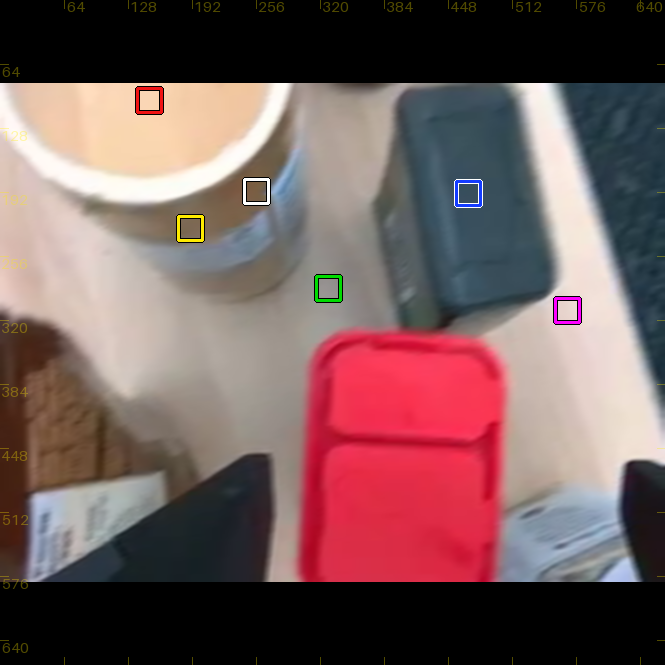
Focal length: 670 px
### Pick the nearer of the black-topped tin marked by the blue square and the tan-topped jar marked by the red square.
the tan-topped jar

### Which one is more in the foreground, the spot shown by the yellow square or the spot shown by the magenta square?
the spot shown by the yellow square

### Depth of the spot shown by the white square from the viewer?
14.8 cm

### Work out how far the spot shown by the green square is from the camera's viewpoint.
24.1 cm

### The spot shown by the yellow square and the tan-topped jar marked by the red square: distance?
2.7 cm

